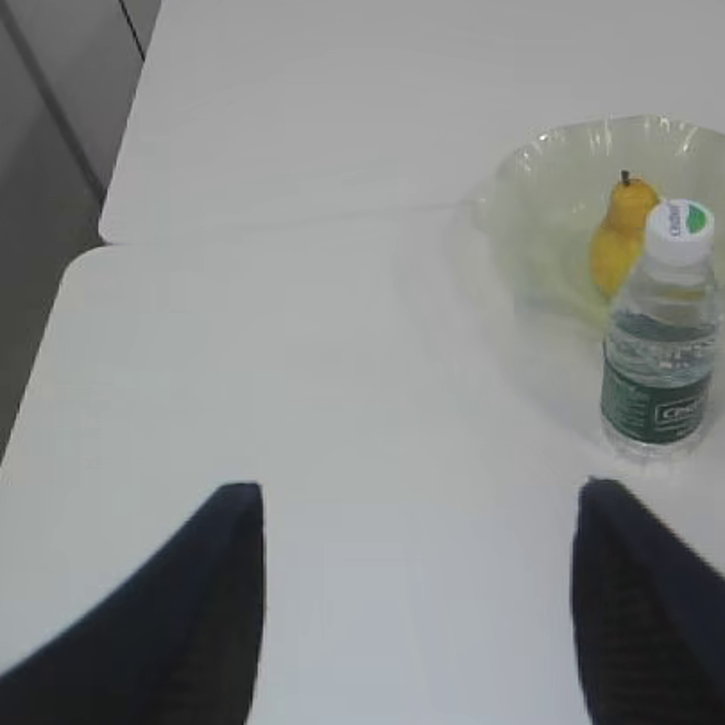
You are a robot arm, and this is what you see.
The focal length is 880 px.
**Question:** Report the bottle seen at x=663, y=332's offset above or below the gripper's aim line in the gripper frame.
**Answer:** Down: 9.9 cm

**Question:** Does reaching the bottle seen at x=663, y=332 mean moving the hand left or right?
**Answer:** Right

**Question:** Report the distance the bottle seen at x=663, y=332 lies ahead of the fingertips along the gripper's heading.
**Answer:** ~31.9 cm

